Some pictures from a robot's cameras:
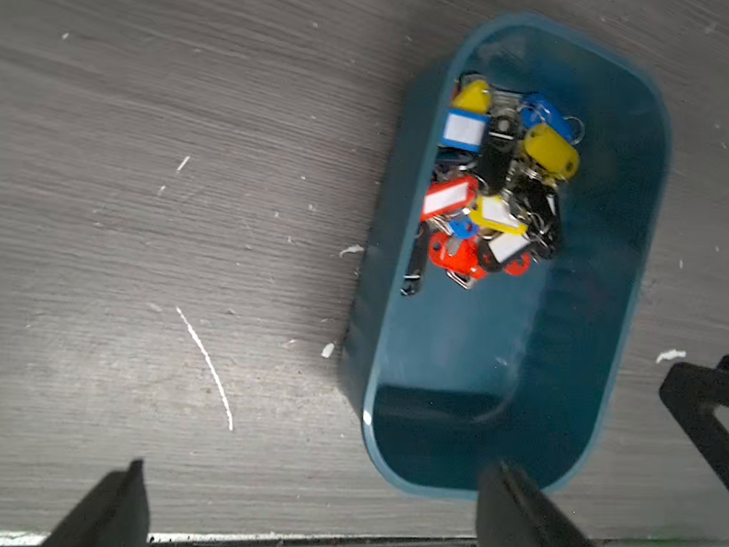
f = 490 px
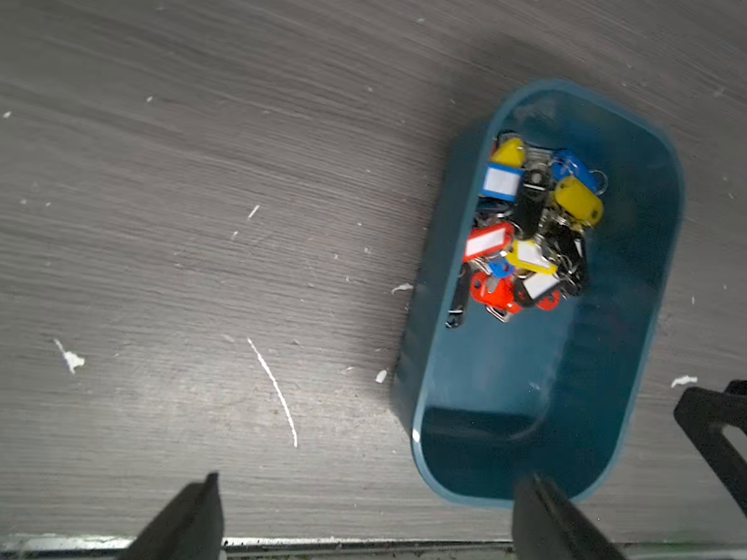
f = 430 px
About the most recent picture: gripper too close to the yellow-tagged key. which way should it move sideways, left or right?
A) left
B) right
A
